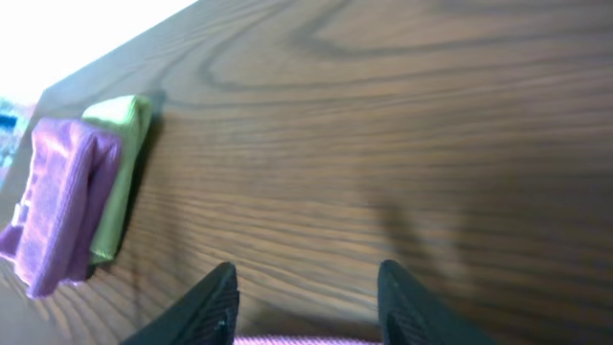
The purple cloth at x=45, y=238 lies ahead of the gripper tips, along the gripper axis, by 13.2 centimeters.
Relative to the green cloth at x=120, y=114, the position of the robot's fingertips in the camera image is lower.
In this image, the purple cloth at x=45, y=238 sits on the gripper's left.
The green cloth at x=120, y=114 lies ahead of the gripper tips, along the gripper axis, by 20.9 centimeters.
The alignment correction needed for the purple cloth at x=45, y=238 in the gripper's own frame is 21.2 centimeters to the left and 8.3 centimeters down.
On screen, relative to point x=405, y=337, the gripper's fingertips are higher.
